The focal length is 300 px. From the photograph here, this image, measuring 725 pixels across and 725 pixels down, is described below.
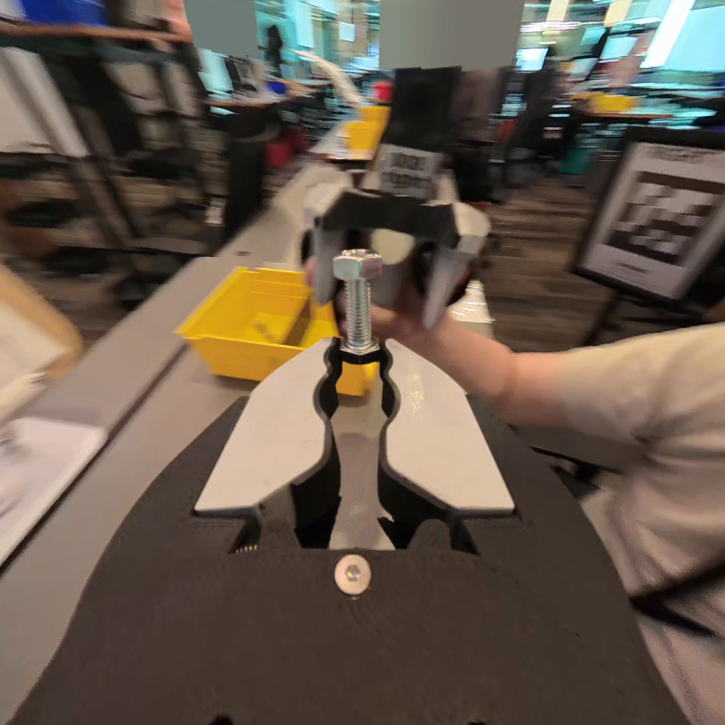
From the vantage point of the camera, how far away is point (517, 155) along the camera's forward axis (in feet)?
12.10

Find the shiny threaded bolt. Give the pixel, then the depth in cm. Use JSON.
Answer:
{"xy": [358, 300], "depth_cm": 11.3}

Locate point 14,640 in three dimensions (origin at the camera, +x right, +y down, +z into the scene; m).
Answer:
(-0.331, 0.264, 0.289)

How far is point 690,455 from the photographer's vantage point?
27.0cm

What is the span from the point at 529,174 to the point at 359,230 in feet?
15.91

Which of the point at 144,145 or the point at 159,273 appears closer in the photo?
the point at 159,273

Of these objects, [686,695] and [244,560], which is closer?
[244,560]

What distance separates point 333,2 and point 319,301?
23.621 feet

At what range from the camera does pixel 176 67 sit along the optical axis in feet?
11.03

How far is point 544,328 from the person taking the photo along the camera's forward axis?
1773mm

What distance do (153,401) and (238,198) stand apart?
90.6 centimetres

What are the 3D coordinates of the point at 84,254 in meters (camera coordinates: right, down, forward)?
(-1.959, -0.760, 2.145)

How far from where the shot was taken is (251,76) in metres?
3.47

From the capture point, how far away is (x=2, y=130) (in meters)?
3.48

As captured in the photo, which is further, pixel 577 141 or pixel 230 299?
pixel 577 141

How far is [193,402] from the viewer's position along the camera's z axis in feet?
1.61

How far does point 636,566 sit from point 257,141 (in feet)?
4.42

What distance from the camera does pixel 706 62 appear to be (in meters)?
3.90

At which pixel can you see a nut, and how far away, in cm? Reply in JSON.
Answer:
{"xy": [360, 347], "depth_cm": 12.2}
